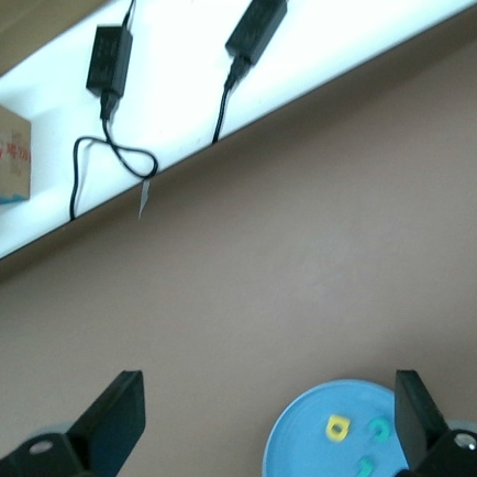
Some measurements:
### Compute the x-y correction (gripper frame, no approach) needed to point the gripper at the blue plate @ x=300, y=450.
right: 1.3 centimeters, down: 23.9 centimeters

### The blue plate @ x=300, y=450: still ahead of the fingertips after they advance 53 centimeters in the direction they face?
no

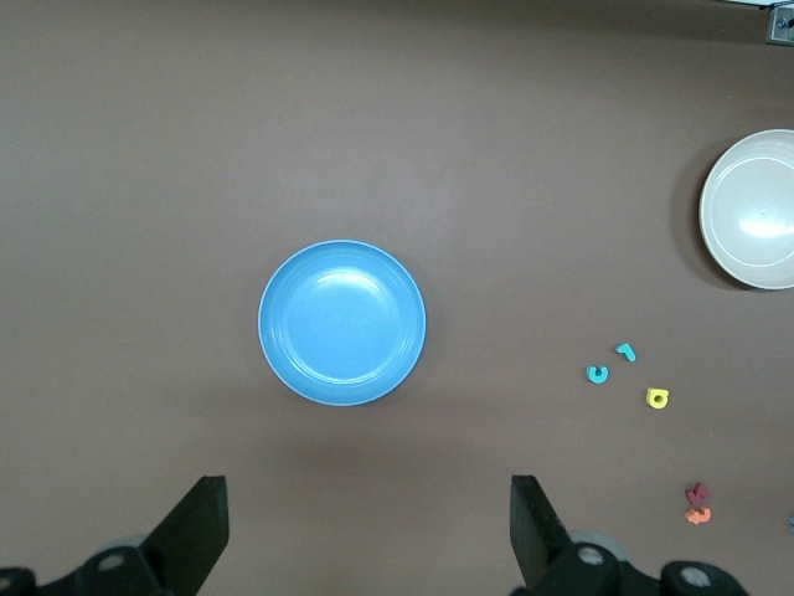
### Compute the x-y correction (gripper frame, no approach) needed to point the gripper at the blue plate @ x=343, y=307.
left: 6.1 centimeters, up: 2.0 centimeters

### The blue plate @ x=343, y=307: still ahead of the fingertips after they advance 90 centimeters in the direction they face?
no

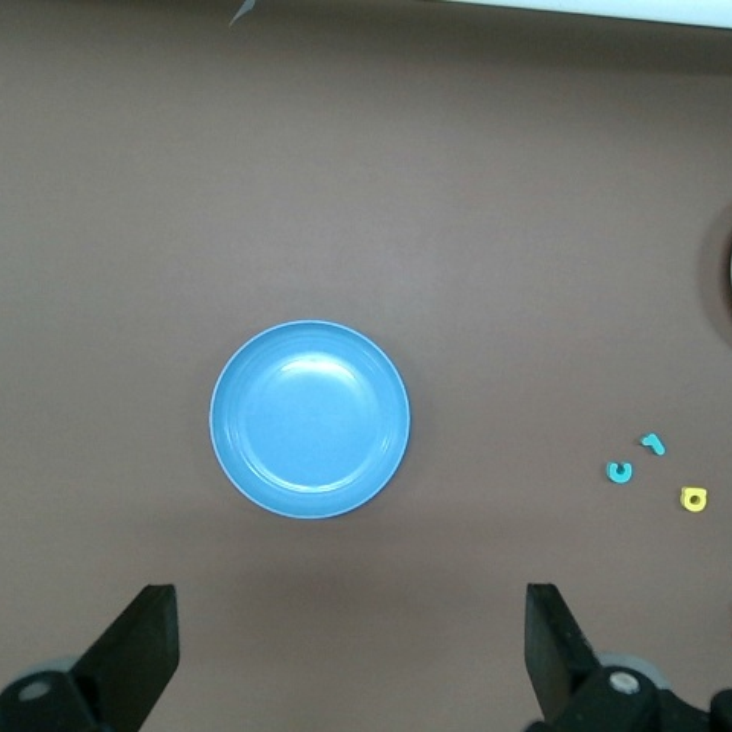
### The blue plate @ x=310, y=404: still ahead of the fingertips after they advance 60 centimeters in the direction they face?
no

